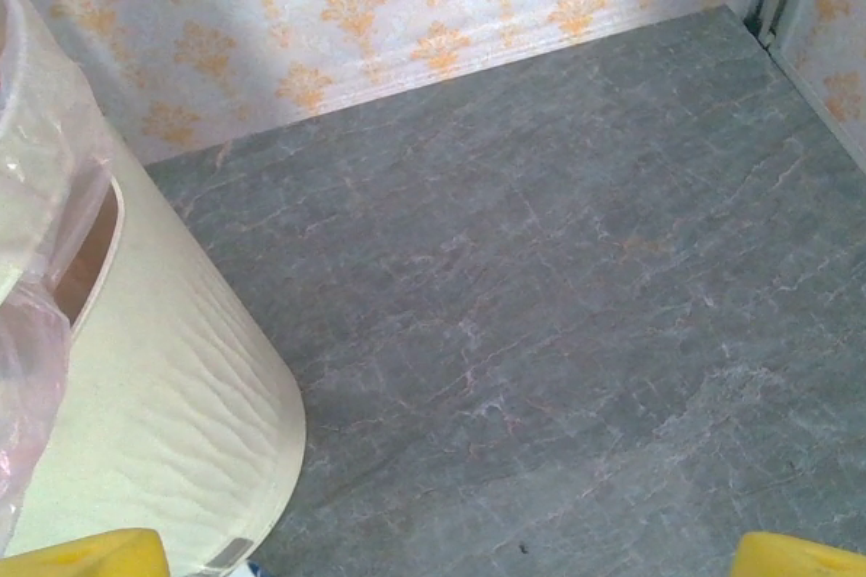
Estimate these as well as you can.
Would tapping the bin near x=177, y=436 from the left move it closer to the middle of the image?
yes
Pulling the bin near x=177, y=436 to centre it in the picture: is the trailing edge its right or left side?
left
